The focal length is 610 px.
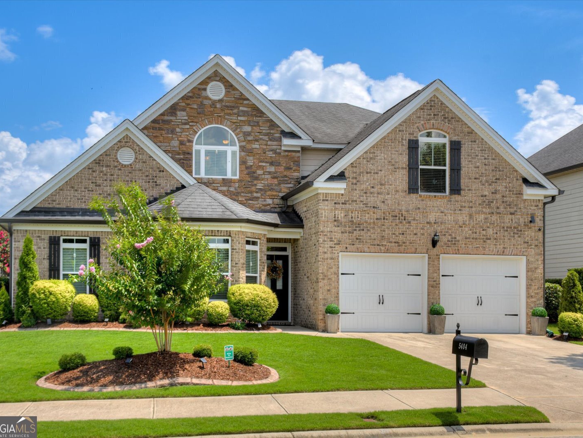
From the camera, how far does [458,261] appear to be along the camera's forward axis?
18930mm

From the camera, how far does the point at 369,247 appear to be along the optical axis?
18298 mm

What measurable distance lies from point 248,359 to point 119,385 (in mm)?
2514

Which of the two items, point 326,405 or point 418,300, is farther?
point 418,300

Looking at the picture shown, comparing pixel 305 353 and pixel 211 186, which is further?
pixel 211 186

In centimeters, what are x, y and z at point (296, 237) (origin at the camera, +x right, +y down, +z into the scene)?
(17, 59, 1989)

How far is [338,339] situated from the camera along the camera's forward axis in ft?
51.2

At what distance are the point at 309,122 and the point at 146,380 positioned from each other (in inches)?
592

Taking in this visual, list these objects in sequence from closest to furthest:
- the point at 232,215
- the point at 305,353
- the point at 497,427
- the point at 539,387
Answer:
the point at 497,427
the point at 539,387
the point at 305,353
the point at 232,215

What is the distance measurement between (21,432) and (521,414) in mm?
7088

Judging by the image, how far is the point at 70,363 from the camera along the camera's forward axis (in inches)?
430

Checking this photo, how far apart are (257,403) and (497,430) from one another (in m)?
3.56

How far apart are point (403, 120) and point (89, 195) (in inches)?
397

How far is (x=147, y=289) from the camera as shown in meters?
11.0

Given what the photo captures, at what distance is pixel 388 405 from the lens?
31.2ft

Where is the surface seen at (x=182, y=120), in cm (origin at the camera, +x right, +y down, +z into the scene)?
(-372, -337, 2094)

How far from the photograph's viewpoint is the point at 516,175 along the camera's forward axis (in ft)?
62.9

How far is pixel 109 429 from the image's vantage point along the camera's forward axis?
25.9 ft

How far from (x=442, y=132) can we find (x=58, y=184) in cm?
1205

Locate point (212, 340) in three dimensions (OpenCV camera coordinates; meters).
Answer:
(-1.89, 2.88, 14.58)

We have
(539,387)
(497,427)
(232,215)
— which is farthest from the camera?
(232,215)

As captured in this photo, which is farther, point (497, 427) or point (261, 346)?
point (261, 346)

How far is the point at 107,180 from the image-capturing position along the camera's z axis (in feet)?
63.9
